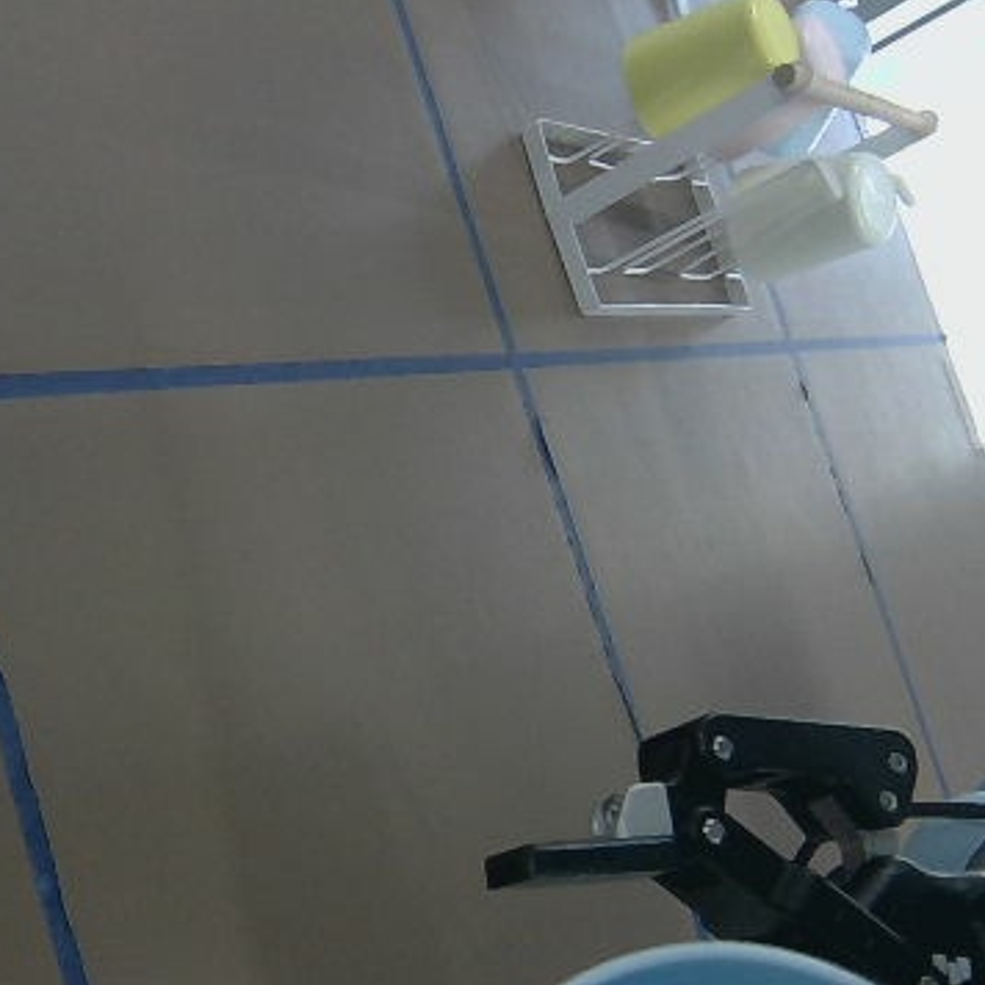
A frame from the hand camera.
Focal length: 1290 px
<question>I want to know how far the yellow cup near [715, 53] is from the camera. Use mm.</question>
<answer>The camera is 753 mm from the yellow cup near [715, 53].</answer>
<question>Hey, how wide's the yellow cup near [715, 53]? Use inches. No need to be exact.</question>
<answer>Something like 2 in.</answer>
